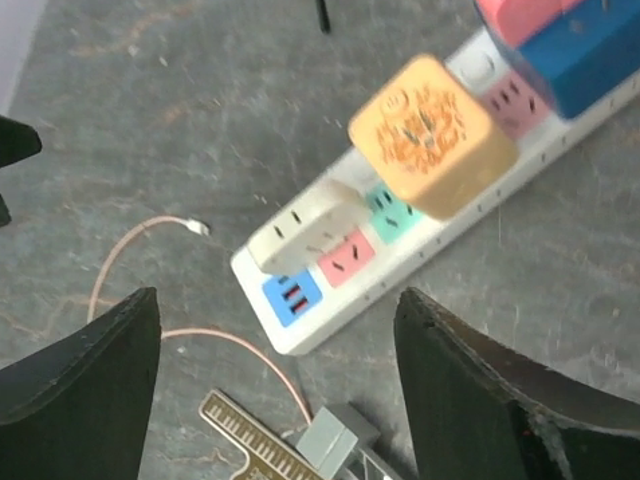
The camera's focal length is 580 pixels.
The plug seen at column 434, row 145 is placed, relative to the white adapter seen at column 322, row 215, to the right in this shot.
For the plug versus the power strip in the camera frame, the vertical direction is up.
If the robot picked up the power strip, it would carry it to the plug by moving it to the right in the frame.
